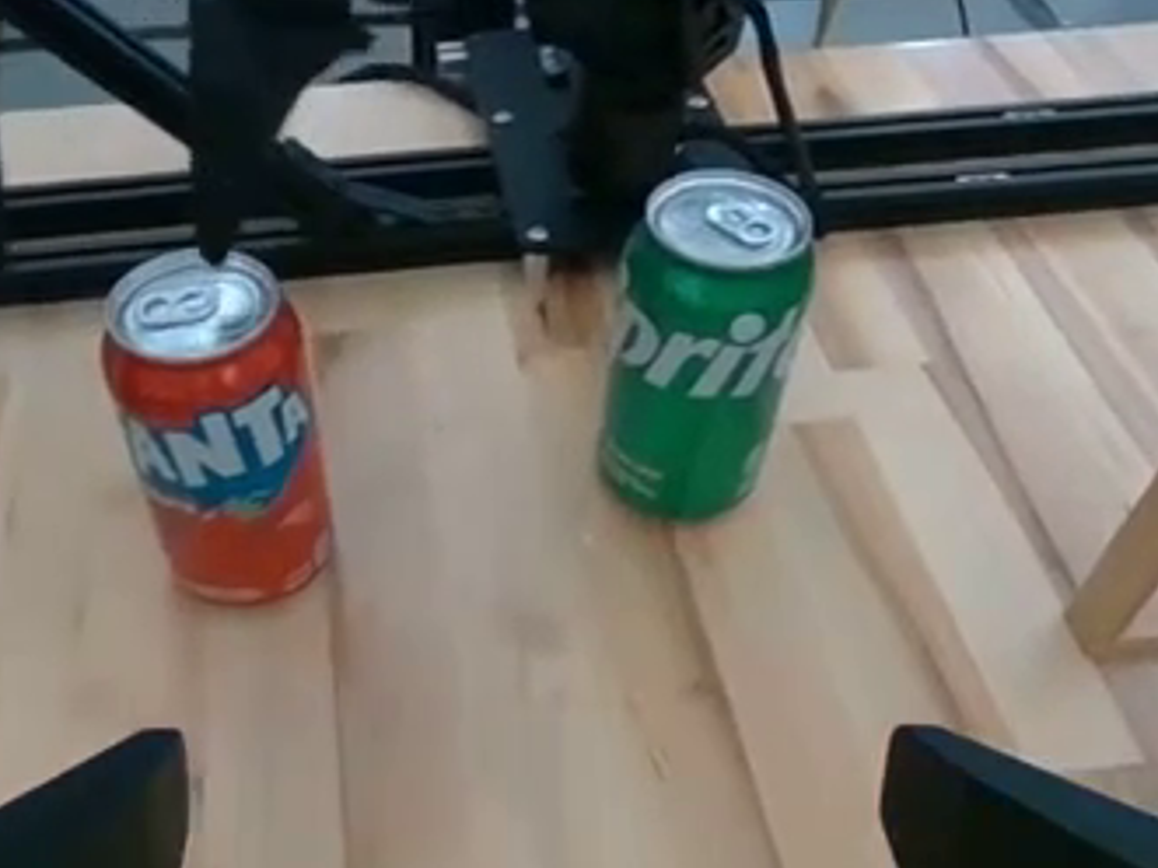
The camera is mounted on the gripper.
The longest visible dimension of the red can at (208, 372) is 12.7 cm.
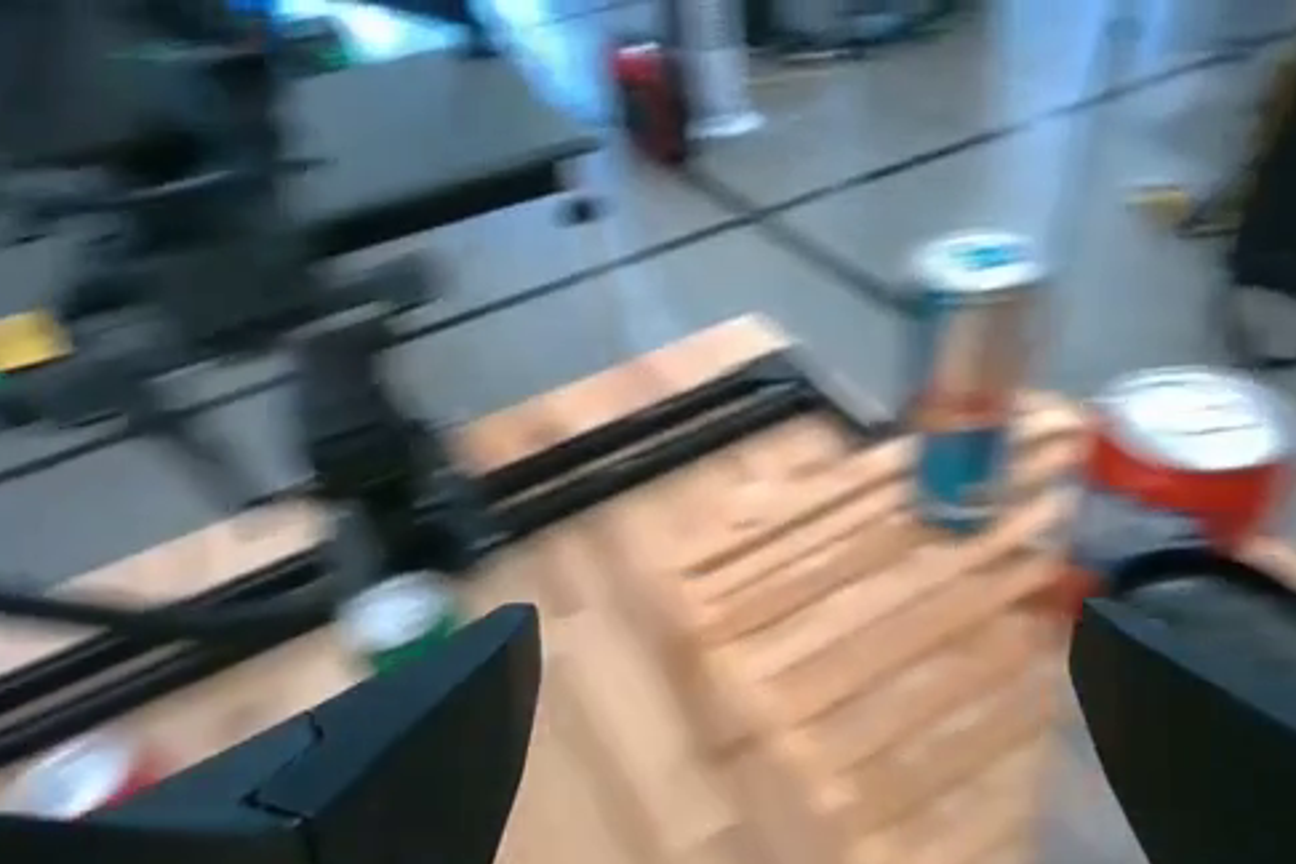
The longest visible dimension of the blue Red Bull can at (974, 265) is 14.0 cm.
